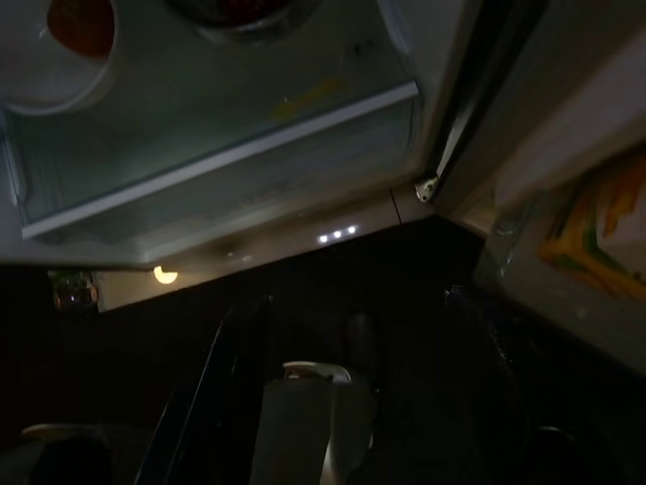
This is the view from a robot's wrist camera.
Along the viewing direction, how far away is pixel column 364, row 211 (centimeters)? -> Roughly 70.9 cm from the viewpoint.
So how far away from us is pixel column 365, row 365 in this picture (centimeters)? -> Somewhere near 66.2 cm.
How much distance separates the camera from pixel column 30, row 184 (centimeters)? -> Its depth is about 42.5 cm.
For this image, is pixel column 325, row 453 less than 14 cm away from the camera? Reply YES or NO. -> NO
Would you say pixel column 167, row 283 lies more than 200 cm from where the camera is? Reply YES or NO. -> NO
